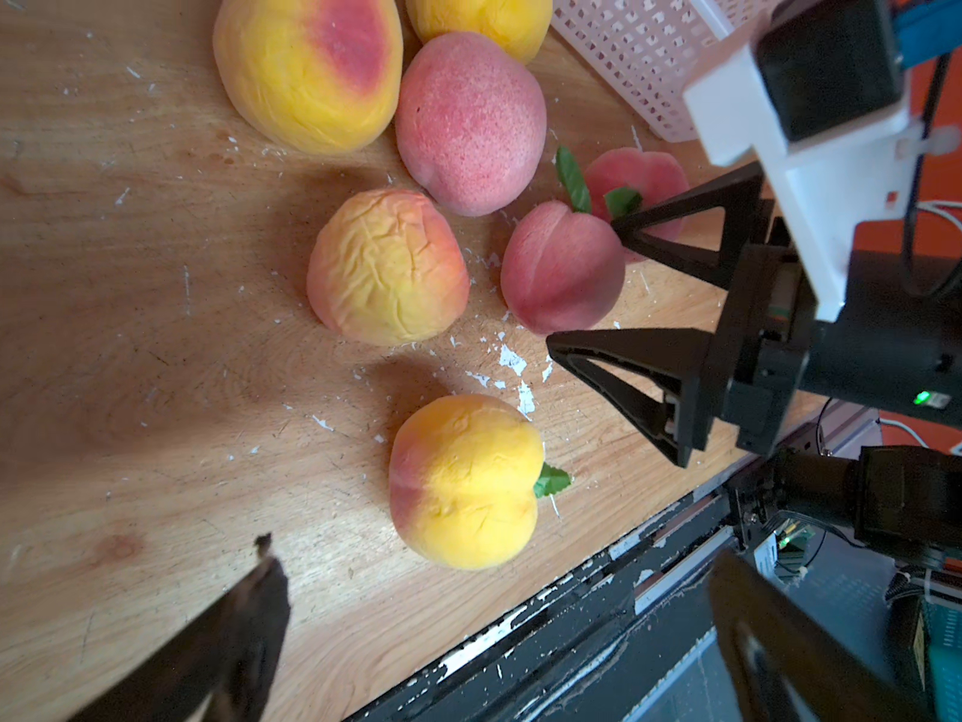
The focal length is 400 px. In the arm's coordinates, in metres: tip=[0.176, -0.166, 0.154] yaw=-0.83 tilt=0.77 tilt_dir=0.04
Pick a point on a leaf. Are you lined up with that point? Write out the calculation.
Leaf: pixel (551, 482)
Spot straight below the gripper: (347, 474)
Error right in the picture ≈ 0.093 m
Error up in the picture ≈ -0.005 m
Picture right, in the arm's axes = (cos(yaw), sin(yaw)) = (cos(-0.83), sin(-0.83)) = (0.675, -0.738)
Picture up, in the arm's axes = (-sin(yaw), cos(yaw)) = (0.738, 0.675)
Move = error right × picture right + error up × picture up = 0.093 × (0.675, -0.738) + (-0.005) × (0.738, 0.675) = (0.059, -0.072) m
Target = tip + move = (0.176, -0.166) + (0.059, -0.072) = (0.235, -0.238) m
Length of the move = √(0.059² + (-0.072)²) = 0.093 m
Lined up (within 0.02 m)? 0.093 ≥ 0.02, so no
